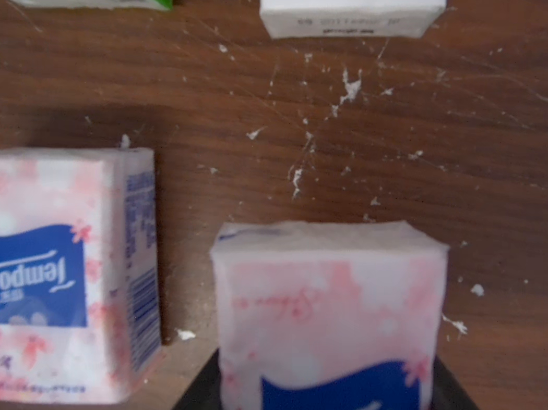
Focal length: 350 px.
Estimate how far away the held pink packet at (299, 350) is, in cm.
7.1
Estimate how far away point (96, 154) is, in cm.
11.3
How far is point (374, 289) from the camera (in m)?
0.070
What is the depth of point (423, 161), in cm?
13.4
